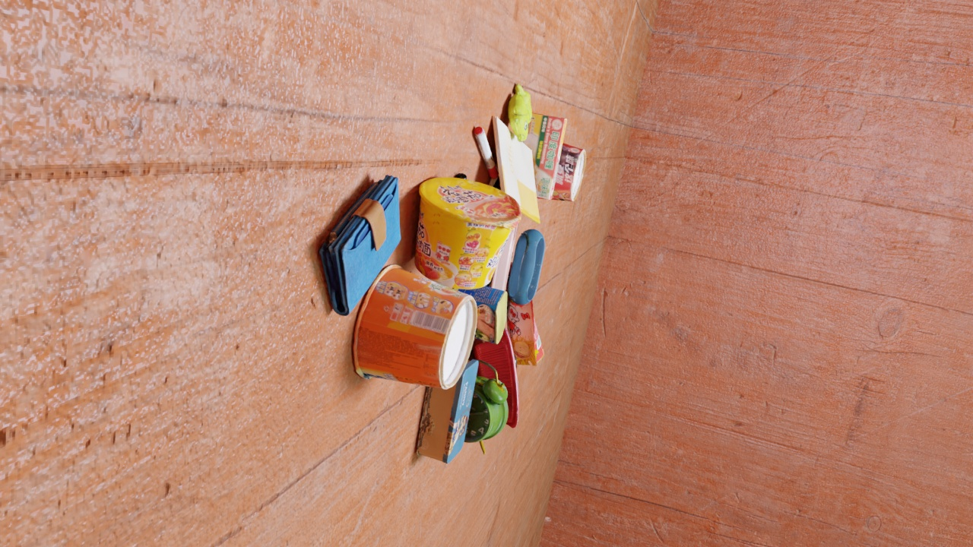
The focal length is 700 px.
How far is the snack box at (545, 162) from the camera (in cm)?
134.2
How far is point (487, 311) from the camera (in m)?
1.15
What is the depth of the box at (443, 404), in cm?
117.3
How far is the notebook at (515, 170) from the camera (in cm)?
121.4
